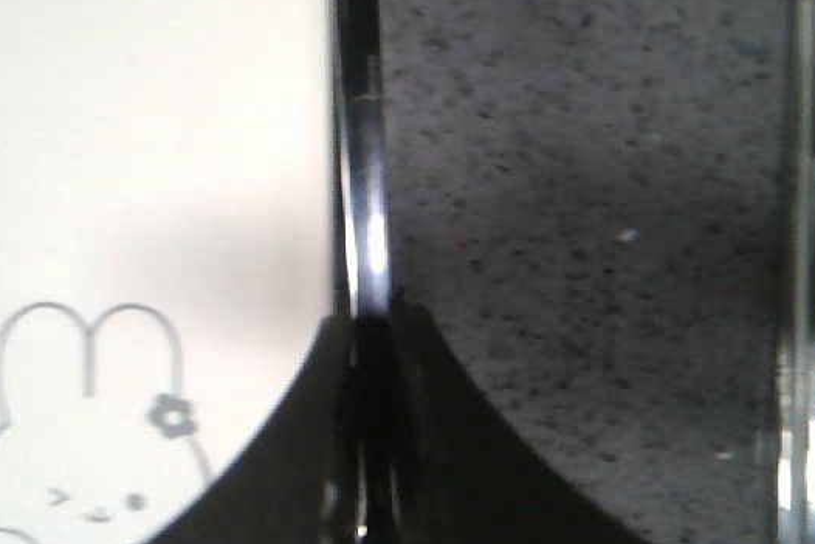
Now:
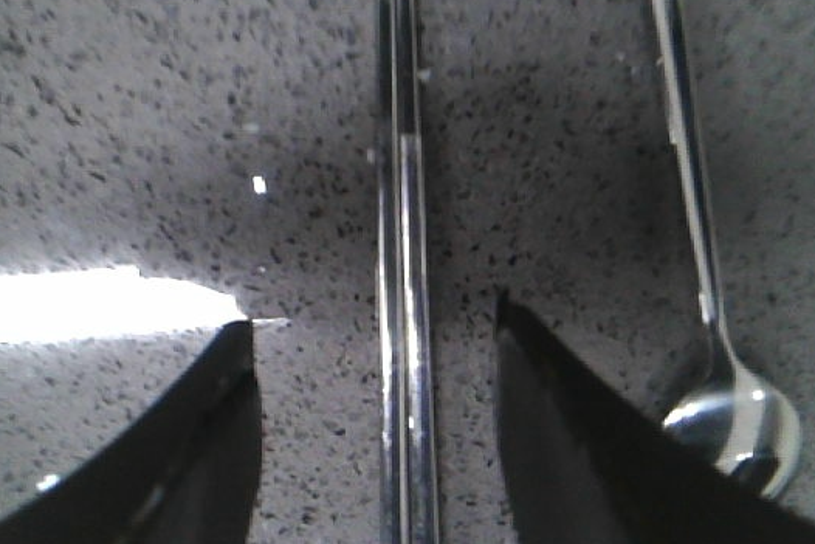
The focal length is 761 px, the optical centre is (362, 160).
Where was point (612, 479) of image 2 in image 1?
on the gripper
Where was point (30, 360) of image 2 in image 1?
hidden
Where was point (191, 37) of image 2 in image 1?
[610, 48]
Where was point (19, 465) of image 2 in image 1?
hidden
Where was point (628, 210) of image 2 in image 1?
out of view
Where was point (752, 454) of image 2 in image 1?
out of view
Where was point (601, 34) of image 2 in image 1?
out of view
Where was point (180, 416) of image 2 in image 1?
on the gripper
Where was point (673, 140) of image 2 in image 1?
out of view
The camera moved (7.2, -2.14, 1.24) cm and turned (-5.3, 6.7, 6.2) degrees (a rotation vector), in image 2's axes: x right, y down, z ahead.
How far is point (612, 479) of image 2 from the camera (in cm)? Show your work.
In image 1: it moves with the camera, so can't triangulate
Depth by eye ≈ 7.0 cm
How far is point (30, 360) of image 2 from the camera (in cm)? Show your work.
In image 1: hidden, so can't triangulate
Depth by eye ≈ 17.7 cm
